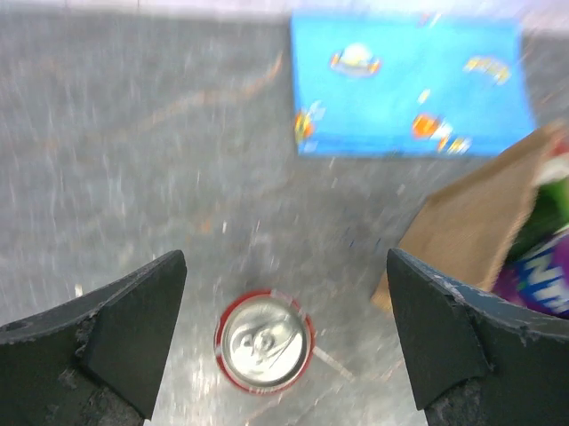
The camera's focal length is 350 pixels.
**Question:** how far ahead along the gripper direction is the canvas bag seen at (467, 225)
**Answer:** Roughly 75 mm

**Question:** Give the straight-line distance between the purple Fanta can and the tool tip.
**Answer:** Roughly 240 mm

**Question:** Test item: indicate whether the canvas bag is located left or right of the gripper.
**Answer:** Right

